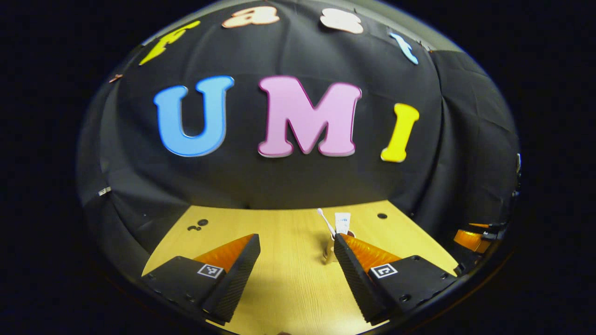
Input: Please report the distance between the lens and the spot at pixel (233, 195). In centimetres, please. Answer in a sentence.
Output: Relative to the camera, the spot at pixel (233, 195) sits at a depth of 54.3 cm.
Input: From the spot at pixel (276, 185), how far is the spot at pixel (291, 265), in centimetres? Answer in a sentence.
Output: In the real scene, the spot at pixel (276, 185) and the spot at pixel (291, 265) are separated by 31.8 cm, point to point.
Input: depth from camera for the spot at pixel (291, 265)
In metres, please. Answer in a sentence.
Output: The range from the camera to the spot at pixel (291, 265) is 0.319 m.
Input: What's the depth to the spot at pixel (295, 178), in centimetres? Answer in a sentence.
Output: Relative to the camera, the spot at pixel (295, 178) sits at a depth of 53.4 cm.
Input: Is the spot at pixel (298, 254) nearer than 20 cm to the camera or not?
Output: no
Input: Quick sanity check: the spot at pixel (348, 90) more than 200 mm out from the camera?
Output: yes
